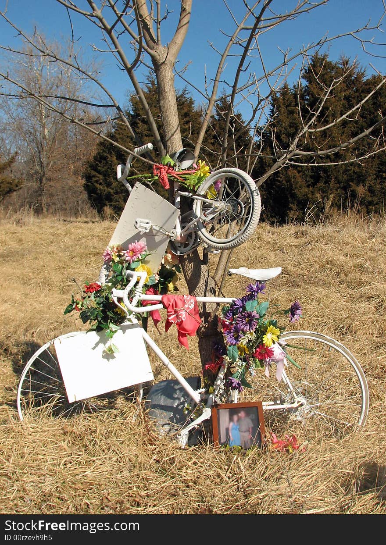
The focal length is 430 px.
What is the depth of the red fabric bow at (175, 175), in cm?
219.7
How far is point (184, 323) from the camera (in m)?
2.143
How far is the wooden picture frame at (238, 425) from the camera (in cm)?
215.0
